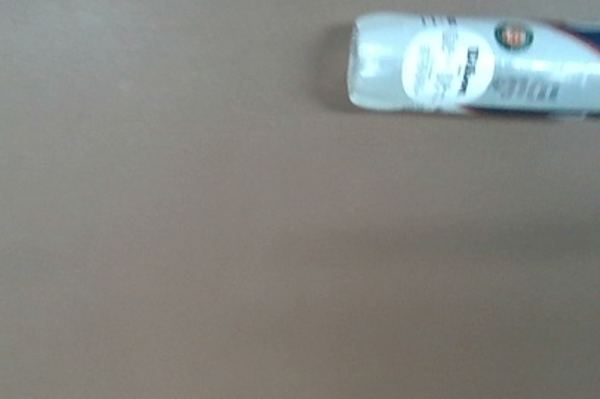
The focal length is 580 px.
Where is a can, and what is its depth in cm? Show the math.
Location: (413, 63)
Endpoints: (491, 113), (495, 18)
Size in the image = sqrt((495 - 491)^2 + (113 - 18)^2) = 95 px
Physical size ≈ 7.2 cm
Depth = focal length * physical size / size in the image = 580 * 7.2 / 95 = 44.0 cm
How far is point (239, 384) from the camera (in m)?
0.628
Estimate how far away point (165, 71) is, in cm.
52.4
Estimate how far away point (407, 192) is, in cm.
54.8
